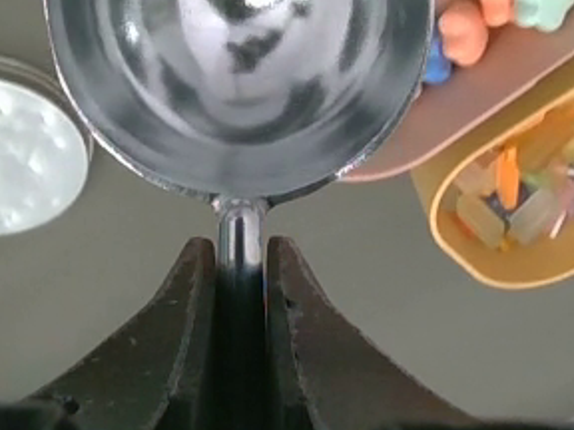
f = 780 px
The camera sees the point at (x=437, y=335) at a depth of 45.9 cm.
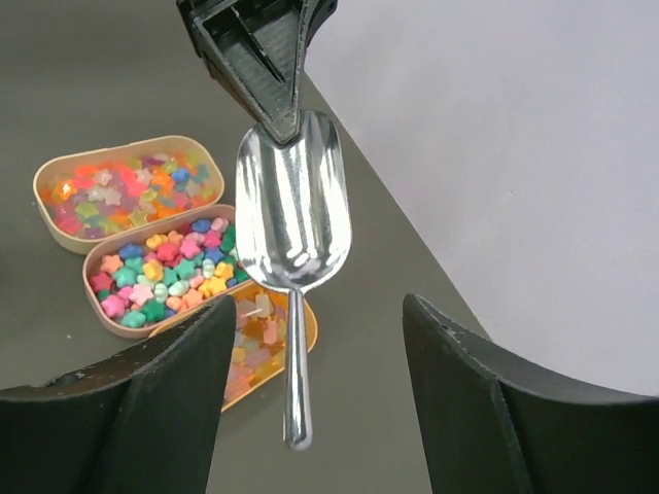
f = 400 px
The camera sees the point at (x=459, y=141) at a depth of 58.6 cm.
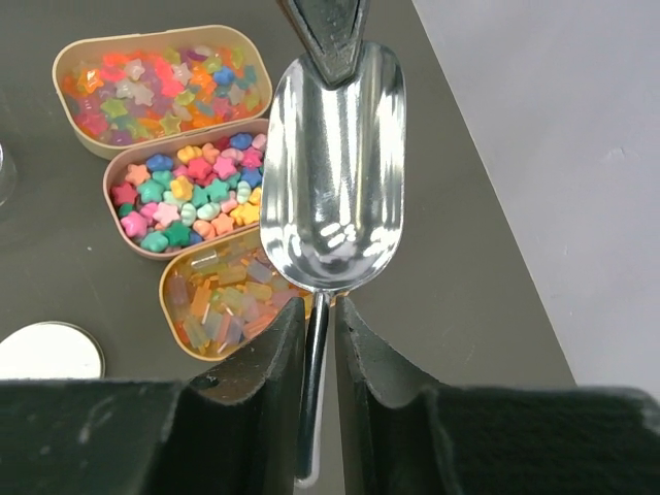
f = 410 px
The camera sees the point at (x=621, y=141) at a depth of 44.3 cm.
